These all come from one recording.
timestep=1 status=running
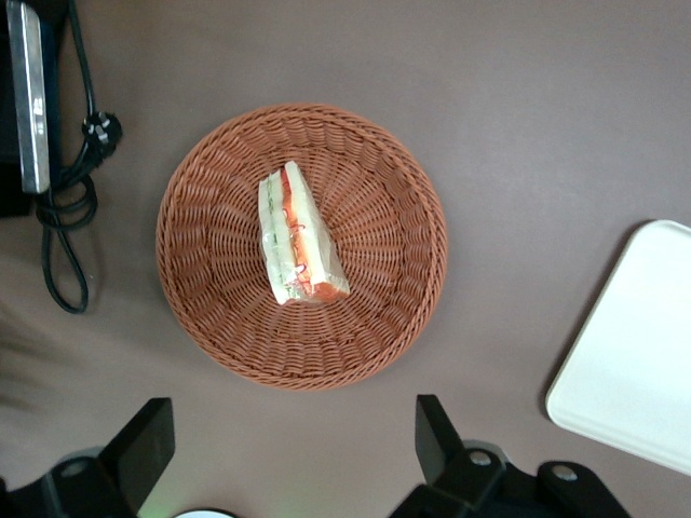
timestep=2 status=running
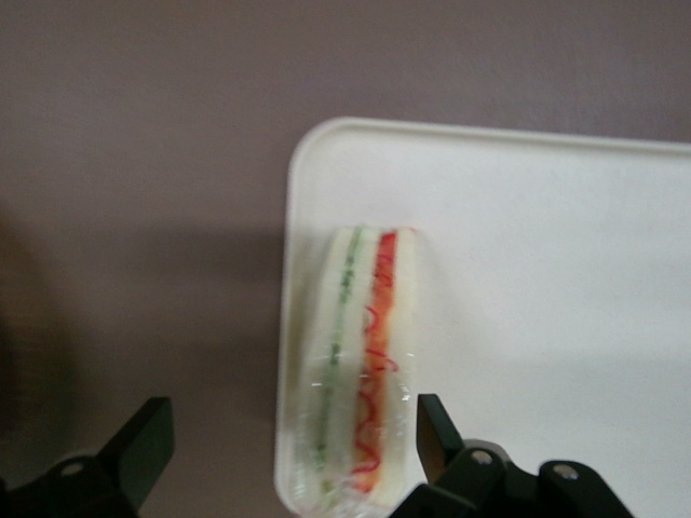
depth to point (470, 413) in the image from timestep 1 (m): 0.511
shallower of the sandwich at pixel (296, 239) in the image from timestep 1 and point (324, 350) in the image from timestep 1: sandwich at pixel (296, 239) in the image from timestep 1
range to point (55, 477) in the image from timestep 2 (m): 0.098
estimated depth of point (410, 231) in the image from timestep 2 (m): 0.250
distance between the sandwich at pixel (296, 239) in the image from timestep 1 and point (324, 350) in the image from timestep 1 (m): 0.158
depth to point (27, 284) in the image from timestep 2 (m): 0.281
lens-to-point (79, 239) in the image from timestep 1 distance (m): 0.477
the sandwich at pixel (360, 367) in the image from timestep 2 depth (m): 0.195
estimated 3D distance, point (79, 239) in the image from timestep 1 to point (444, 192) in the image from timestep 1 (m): 0.417
